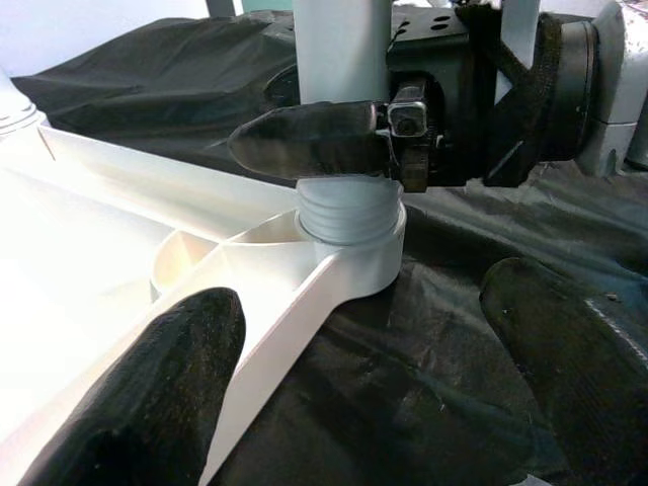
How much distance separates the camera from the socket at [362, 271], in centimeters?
approximately 19.3 centimeters
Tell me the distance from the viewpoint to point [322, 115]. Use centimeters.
approximately 13.3 centimeters
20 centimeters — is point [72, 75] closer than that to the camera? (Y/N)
N
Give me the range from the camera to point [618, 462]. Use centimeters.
approximately 6.1 centimeters
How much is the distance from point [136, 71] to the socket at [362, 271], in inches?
approximately 15.7 inches
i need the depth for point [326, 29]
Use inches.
approximately 5.4 inches
